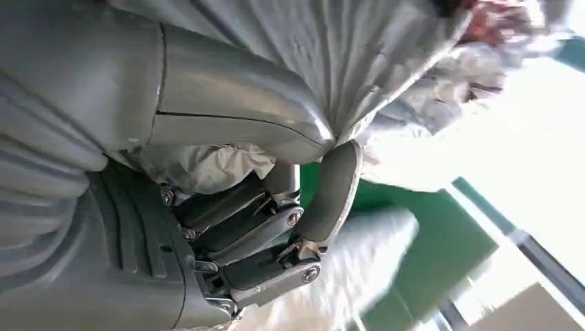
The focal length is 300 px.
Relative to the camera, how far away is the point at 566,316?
7.630 ft

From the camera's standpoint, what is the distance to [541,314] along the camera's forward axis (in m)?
2.45

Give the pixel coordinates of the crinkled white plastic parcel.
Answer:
(359, 56)

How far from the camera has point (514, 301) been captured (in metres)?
2.59

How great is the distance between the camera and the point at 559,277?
96.61 inches

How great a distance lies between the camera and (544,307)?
2442 millimetres
